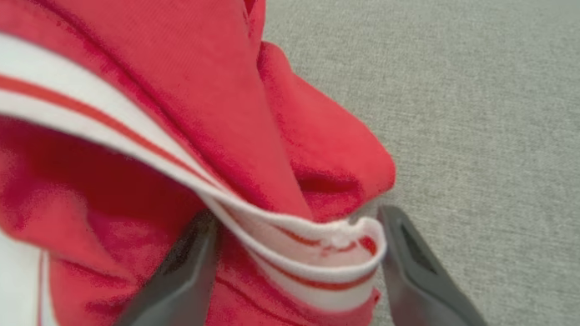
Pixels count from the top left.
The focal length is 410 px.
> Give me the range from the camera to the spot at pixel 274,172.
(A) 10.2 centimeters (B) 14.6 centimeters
(A)
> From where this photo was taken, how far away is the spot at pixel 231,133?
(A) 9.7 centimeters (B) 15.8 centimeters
(A)
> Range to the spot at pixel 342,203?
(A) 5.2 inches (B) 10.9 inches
(A)
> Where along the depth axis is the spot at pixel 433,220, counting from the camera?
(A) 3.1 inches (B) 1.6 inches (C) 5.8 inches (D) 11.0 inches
(C)
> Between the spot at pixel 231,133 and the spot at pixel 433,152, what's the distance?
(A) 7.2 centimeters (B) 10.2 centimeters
(B)
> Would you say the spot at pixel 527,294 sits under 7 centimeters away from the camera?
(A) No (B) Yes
(A)
